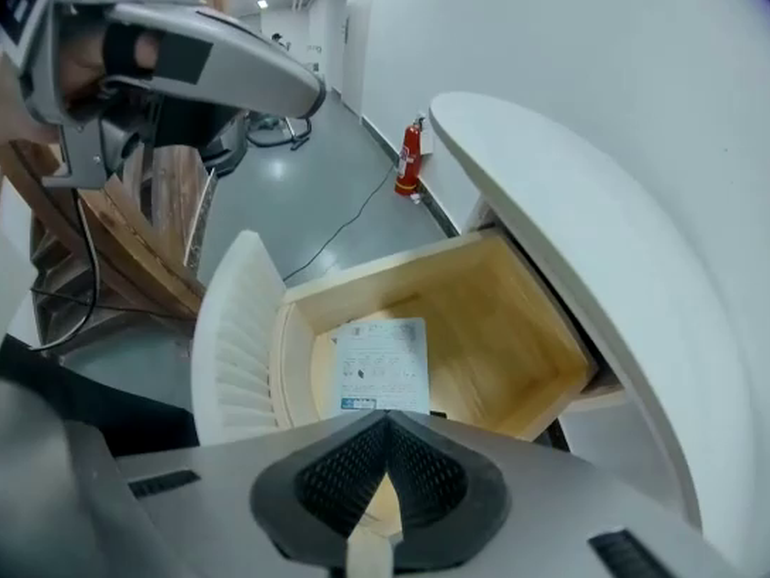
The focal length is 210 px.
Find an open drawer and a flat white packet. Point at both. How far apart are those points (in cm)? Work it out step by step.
Open drawer: at (527, 335), depth ≈ 27.4 cm
Flat white packet: at (382, 366), depth ≈ 28.0 cm
Offset in the image plane ≈ 21.0 cm
Depth offset = 28.0 − 27.4 = 0.6 cm
Total distance = √(offset in the image plane² + depth offset²) = √(21.0² + 0.6²) = 21.0 cm
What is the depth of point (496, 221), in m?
0.27
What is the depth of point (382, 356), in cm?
28.5
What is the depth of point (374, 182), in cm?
138.6
